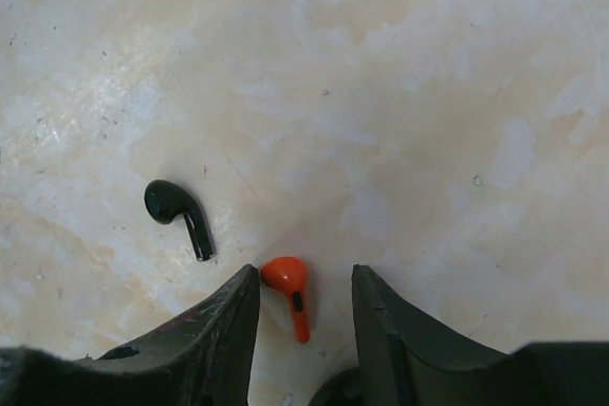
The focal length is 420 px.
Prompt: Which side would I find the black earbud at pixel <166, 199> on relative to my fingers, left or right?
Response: left

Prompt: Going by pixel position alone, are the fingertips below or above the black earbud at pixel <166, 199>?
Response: below

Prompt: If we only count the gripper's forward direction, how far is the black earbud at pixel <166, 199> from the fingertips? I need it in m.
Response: 0.015m

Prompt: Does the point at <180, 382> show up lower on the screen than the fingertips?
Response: yes

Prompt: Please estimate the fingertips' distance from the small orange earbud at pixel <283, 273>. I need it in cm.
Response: 0.9cm

